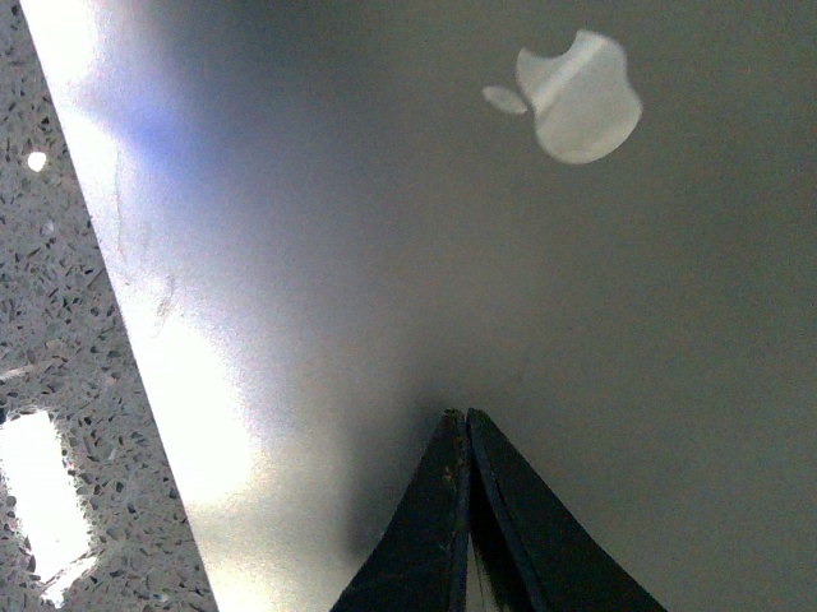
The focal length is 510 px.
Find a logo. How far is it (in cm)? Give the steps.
Position in the image: (581, 96)
Opposite edges: (531, 53), (624, 140)
Apparent span = sqrt((624 - 531)^2 + (140 - 53)^2) = 127 px
Real span ≈ 2.8 cm
Distance = focal length * real span / apparent span = 510 * 2.8 / 127 = 11.2 cm
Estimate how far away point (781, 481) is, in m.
0.12
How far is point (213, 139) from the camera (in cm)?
9.7
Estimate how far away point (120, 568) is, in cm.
10.8
